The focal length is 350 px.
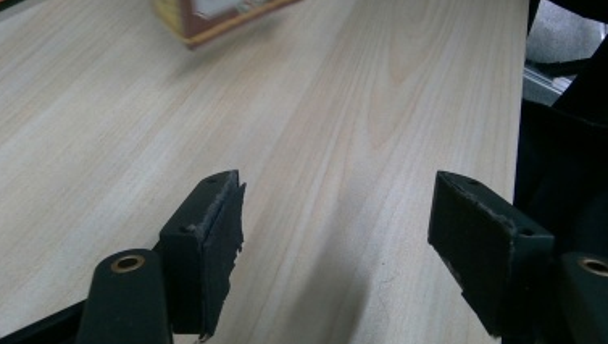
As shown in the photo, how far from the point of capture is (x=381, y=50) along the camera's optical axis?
183 mm

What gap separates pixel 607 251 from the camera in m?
0.199

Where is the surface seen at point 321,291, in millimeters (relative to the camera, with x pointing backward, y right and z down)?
(-121, 6, 41)

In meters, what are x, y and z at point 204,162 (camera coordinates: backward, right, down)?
(-0.134, -0.038, -0.004)

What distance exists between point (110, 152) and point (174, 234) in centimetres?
8.1

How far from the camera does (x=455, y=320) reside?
12.6 centimetres

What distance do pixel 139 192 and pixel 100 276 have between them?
0.069 m

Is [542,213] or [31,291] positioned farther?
[542,213]

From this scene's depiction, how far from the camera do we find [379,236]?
13.5 centimetres

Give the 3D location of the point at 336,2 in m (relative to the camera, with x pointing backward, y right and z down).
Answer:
(-0.193, 0.018, -0.093)

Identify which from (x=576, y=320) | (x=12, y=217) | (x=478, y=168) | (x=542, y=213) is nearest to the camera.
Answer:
(x=576, y=320)

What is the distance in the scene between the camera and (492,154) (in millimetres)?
167

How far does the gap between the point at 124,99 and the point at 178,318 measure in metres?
0.102

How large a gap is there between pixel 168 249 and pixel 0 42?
5.34 inches

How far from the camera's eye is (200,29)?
13.2 cm

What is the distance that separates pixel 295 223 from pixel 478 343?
78mm

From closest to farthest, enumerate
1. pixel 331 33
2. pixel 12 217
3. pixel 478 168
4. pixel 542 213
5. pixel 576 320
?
pixel 576 320 → pixel 12 217 → pixel 478 168 → pixel 331 33 → pixel 542 213

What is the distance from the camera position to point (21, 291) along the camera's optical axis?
103 mm

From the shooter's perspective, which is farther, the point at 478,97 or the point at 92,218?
the point at 478,97

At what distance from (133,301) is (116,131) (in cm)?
9.6

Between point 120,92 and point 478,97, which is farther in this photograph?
point 478,97

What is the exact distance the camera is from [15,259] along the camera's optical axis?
0.106m

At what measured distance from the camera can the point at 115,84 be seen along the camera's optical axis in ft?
0.461
